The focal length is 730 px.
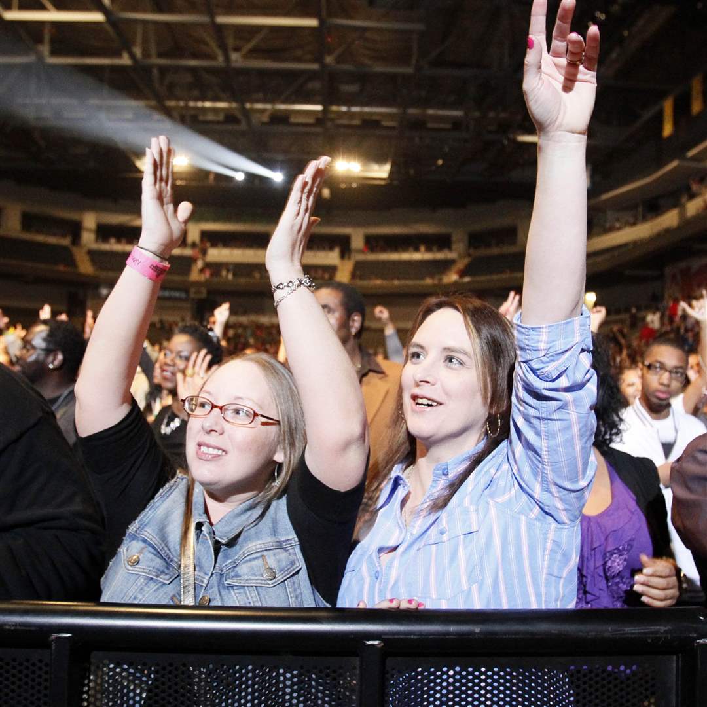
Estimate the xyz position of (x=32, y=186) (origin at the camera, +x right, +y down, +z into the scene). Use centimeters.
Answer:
(-1196, -623, 2720)

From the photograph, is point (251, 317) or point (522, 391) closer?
point (522, 391)

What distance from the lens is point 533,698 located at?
0.86 m

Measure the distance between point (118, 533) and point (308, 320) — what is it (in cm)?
70

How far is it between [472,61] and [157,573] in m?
15.5

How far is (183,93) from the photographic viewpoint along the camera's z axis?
18188 mm

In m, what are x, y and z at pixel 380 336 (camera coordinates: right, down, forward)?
(1.03, -0.65, 28.45)

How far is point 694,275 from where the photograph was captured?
19.5 meters

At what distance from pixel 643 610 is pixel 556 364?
49 cm

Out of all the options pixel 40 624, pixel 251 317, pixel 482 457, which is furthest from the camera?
pixel 251 317

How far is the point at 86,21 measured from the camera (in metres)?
13.1

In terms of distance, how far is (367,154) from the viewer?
66.5ft

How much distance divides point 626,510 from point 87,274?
2681 centimetres

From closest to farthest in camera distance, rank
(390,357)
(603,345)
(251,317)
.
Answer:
(603,345), (390,357), (251,317)

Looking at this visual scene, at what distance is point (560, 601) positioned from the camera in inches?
55.5

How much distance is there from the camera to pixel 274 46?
14531mm

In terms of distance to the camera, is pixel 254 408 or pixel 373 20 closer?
pixel 254 408

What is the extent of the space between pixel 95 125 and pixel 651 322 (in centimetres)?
1423

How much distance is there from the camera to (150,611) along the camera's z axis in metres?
0.83

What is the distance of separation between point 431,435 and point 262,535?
410 millimetres

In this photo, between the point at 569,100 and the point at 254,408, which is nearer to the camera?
the point at 569,100

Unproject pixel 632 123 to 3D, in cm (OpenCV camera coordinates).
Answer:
(782, -646, 2050)

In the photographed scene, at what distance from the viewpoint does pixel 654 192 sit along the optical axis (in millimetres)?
21844
